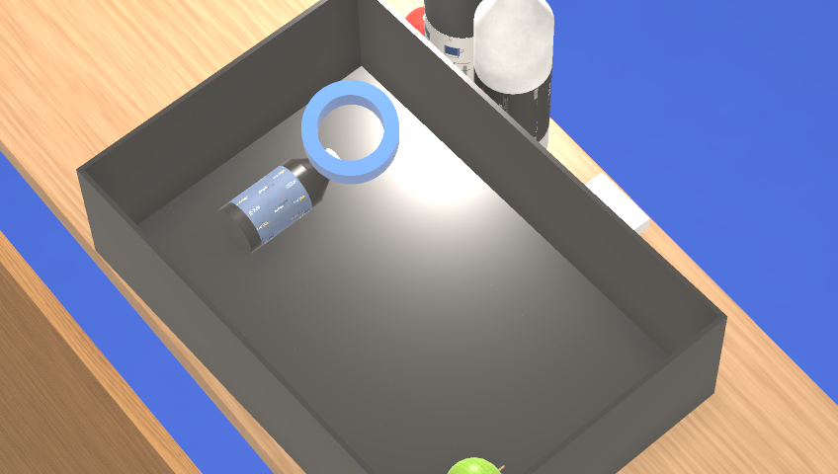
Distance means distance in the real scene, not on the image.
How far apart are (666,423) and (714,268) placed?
1.239 meters

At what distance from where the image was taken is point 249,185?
2.941 m

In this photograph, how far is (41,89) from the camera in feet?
9.911

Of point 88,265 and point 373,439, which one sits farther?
point 88,265

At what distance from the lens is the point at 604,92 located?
162.93 inches

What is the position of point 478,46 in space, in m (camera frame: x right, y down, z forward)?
(0.066, -0.209, 2.781)

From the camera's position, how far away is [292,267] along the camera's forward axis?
9.455ft

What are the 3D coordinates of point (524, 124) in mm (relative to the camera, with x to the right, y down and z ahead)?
(119, -127, 2872)

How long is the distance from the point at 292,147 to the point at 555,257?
34.1 centimetres

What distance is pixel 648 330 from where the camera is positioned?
9.236 feet

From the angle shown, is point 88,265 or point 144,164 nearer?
point 144,164

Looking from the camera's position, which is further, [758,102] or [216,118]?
[758,102]

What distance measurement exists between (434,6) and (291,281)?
1.151 feet

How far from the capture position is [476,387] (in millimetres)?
2796

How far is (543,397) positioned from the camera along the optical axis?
2789 mm

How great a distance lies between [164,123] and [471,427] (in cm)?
47.7

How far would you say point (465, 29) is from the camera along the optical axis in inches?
111.96

